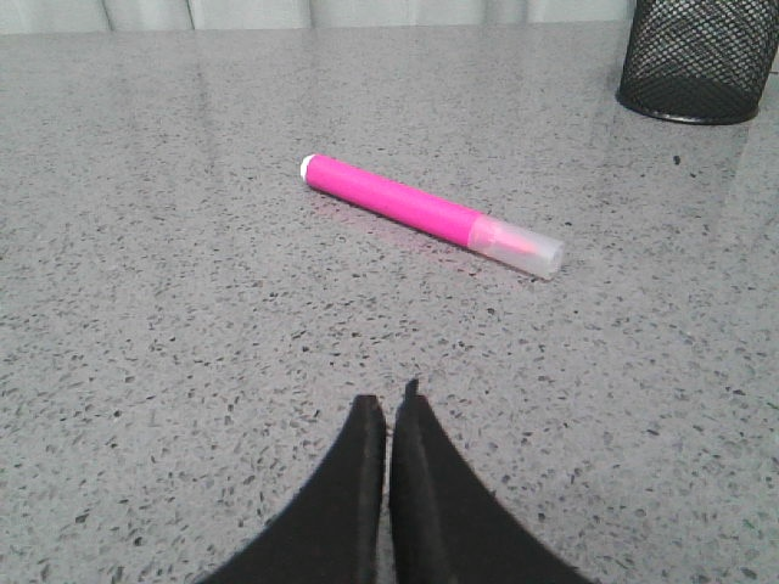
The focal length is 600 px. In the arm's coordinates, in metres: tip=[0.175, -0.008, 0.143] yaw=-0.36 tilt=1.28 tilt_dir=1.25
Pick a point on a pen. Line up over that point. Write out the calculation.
Pen: at (493, 237)
Spot straight below the gripper: (399, 553)
Error right in the picture ≈ 0.038 m
Error up in the picture ≈ 0.122 m
Picture right, in the arm's axes = (cos(yaw), sin(yaw)) = (cos(-0.36), sin(-0.36)) = (0.936, -0.352)
Picture up, in the arm's axes = (-sin(yaw), cos(yaw)) = (0.352, 0.936)
Move = error right × picture right + error up × picture up = 0.038 × (0.936, -0.352) + 0.122 × (0.352, 0.936) = (0.079, 0.101) m
Target = tip + move = (0.175, -0.008) + (0.079, 0.101) = (0.254, 0.093) m
Distance to move = √(0.079² + 0.101²) = 0.128 m
Lined up already (within 0.02 m)? 0.128 ≥ 0.02, so no
